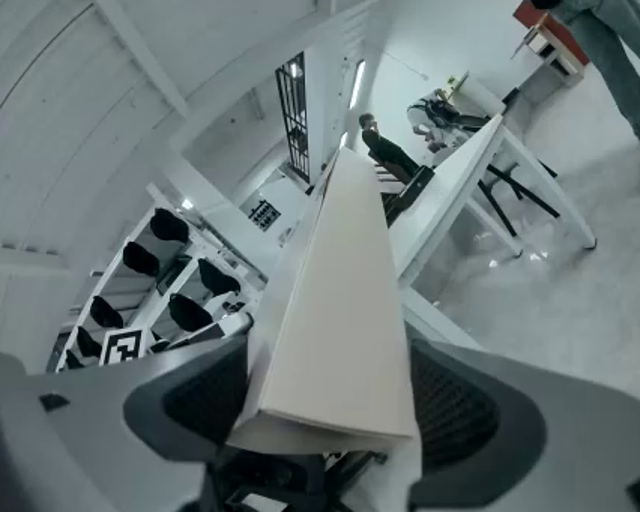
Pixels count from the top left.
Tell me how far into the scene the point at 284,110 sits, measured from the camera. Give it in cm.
492

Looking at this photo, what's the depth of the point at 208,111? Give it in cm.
179

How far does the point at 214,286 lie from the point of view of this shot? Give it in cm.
105

